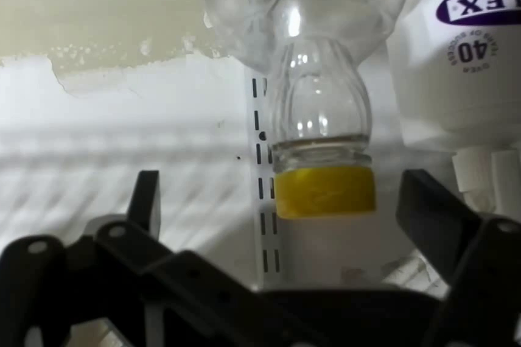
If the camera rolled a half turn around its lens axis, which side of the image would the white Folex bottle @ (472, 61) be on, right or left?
Left
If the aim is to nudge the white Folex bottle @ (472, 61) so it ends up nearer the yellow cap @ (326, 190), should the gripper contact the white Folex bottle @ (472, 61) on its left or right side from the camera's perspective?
Right
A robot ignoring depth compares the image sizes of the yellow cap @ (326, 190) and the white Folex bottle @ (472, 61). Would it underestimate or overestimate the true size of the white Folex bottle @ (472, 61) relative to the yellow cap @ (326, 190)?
Underestimate
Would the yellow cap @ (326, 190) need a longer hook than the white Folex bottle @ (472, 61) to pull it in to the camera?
No
